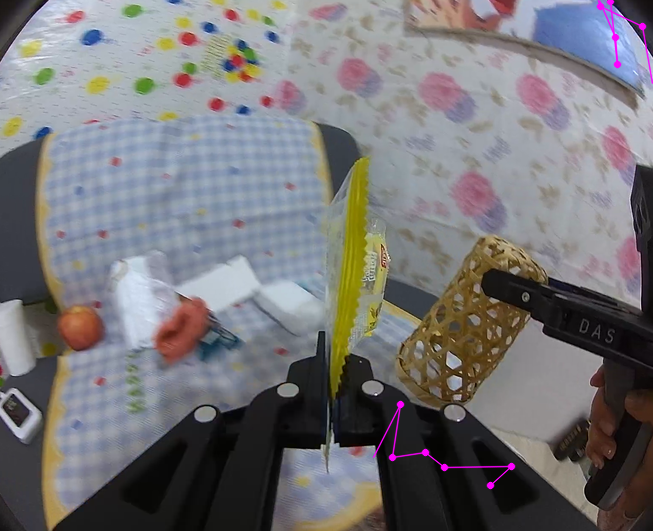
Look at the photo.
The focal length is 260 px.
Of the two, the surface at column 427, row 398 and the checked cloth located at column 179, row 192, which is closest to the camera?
surface at column 427, row 398

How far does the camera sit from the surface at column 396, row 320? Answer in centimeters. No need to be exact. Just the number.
43

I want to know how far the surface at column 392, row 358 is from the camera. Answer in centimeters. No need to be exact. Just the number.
33

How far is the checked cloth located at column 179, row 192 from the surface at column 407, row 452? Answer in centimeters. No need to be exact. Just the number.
45

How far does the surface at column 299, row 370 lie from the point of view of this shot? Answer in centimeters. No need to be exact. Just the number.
9

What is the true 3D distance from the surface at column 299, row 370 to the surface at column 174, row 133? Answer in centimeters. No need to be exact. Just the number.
45

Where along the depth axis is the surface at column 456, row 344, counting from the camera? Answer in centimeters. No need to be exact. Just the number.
18

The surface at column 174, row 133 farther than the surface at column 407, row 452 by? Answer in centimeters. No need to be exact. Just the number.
31

